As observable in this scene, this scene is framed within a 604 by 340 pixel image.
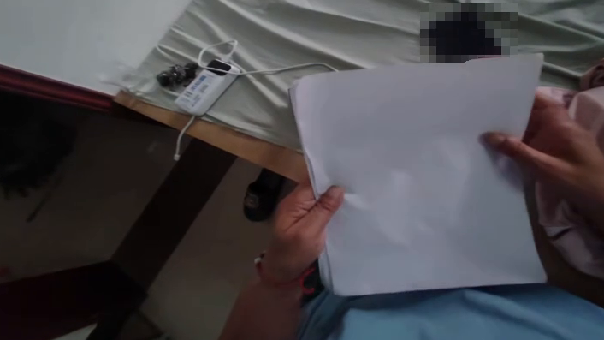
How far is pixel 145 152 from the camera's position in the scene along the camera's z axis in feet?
5.054

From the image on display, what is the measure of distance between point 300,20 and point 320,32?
7.0cm

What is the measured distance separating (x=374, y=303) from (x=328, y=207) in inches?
7.05

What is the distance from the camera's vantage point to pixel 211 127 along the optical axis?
552 mm

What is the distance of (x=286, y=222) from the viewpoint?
26.8 centimetres

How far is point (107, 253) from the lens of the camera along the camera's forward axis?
162.9cm

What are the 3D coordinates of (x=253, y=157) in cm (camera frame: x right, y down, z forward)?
(-8.0, -3.0, 48.5)

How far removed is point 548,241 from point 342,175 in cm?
24.1

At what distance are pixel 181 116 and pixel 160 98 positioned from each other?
108mm

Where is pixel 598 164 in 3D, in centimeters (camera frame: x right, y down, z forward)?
(24.8, -0.2, 18.8)

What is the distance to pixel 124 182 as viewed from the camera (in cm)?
160.4

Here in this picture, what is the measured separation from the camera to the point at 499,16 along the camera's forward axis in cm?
30.2

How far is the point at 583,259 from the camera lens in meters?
0.250

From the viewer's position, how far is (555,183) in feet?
0.681

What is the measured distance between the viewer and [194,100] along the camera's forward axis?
0.546m

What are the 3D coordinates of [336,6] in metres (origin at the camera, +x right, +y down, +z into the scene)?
(0.059, -0.404, 0.438)

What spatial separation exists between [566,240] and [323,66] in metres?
0.449

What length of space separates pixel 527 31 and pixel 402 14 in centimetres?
19.7
